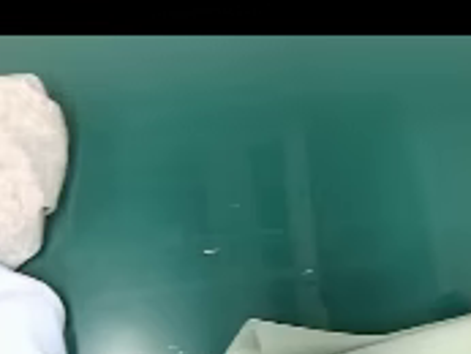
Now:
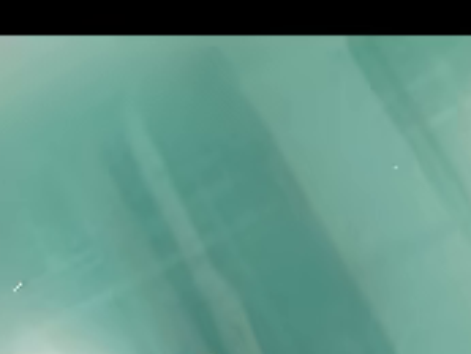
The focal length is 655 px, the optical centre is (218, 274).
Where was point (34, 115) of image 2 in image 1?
[369, 129]
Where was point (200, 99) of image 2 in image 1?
out of view
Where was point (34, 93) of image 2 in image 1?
[375, 110]
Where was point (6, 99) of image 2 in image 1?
[349, 107]
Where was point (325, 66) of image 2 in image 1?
out of view
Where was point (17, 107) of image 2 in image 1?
[356, 117]
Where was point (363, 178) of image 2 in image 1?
out of view
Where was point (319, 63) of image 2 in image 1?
out of view
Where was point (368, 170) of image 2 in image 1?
out of view
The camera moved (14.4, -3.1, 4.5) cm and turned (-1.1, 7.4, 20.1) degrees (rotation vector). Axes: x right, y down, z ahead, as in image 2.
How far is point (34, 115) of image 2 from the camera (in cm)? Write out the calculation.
Match in image 1: (369, 129)
Lens distortion: small
With the camera's turn undone = (369, 129) rotated by (1.1, -7.4, -20.1) degrees = (224, 90)
Shift in x = 224 - 34 = 190 px
Pixels from centre = 224 - 218 = 6 px
Depth = (focal length * move right - pixels from centre * move ahead) / shift = (655 * 14.4 - 6 * 4.5) / 190 = (9432 - 27) / 190 = 9405 / 190 = 49.5 cm
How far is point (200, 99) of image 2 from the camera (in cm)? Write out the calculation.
Match in image 1: out of view, so can't triangulate
Depth by eye: about 49.1 cm
